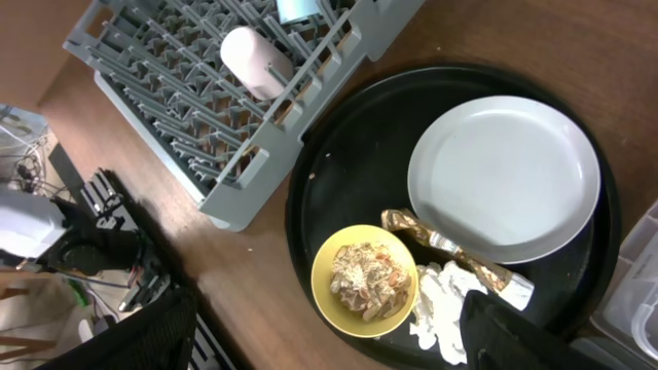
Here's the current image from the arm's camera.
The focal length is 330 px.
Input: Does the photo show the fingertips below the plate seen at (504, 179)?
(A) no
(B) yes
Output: B
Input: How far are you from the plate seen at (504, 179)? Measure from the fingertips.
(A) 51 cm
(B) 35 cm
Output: B
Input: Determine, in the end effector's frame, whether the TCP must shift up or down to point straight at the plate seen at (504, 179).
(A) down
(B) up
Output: A
